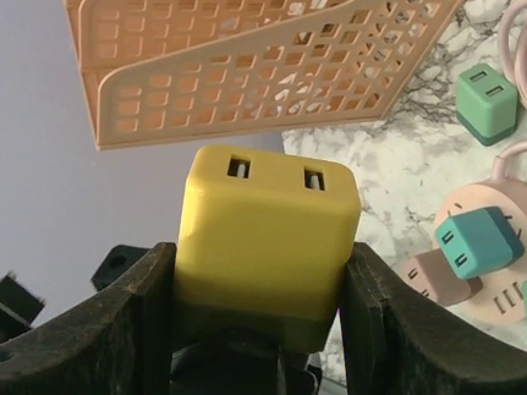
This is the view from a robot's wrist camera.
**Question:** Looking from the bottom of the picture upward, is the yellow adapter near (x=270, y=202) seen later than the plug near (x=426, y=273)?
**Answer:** yes

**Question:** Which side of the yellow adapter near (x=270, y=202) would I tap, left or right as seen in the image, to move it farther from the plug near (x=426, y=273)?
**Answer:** right

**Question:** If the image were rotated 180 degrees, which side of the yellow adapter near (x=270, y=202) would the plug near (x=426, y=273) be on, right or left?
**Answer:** left

